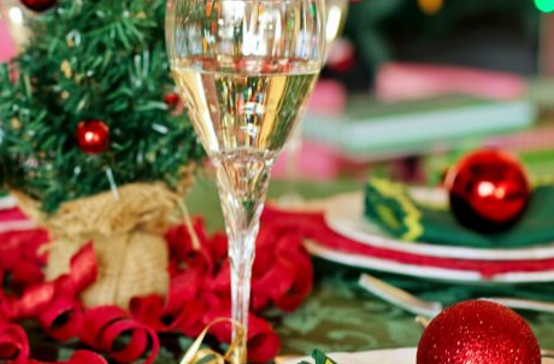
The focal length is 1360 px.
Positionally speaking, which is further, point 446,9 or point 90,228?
point 446,9

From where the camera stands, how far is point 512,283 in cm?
126

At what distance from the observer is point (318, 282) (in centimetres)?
127

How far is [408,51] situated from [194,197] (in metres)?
4.42

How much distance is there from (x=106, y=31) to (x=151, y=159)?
108mm

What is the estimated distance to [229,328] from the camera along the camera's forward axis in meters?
1.05

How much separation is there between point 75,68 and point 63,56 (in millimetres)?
14

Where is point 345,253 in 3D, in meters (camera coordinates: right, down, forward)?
(0.06, 0.07, 1.30)

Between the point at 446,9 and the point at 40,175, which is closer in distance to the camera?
the point at 40,175

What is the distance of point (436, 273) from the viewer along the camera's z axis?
1.25 meters

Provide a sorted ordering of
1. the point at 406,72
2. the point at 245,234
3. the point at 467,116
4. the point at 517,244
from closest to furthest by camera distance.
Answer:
the point at 245,234 < the point at 517,244 < the point at 467,116 < the point at 406,72

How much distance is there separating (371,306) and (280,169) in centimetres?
218

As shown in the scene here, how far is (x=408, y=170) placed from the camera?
3467 mm

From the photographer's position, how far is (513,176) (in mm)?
1332

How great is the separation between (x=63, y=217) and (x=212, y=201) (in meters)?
0.55

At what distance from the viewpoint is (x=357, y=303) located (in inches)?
47.3

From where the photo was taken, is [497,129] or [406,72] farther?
[406,72]

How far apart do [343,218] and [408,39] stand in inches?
179

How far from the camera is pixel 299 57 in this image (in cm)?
92

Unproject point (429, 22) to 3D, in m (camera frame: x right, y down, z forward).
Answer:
(0.61, -0.65, 5.63)

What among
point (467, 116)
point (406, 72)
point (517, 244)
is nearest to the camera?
point (517, 244)

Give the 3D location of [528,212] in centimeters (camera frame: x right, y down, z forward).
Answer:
(25, 3, 138)

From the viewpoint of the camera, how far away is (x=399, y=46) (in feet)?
19.5
